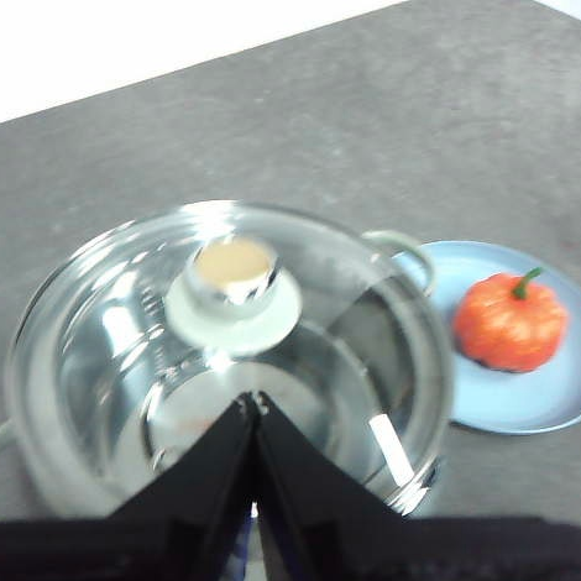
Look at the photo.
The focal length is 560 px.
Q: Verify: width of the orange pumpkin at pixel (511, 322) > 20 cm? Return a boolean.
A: False
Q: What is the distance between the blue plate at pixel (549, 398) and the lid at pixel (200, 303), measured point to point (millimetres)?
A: In the real scene, the blue plate at pixel (549, 398) and the lid at pixel (200, 303) are separated by 317 mm, point to point.
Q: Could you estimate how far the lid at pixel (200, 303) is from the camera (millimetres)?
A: The distance from the camera to the lid at pixel (200, 303) is 283 mm.
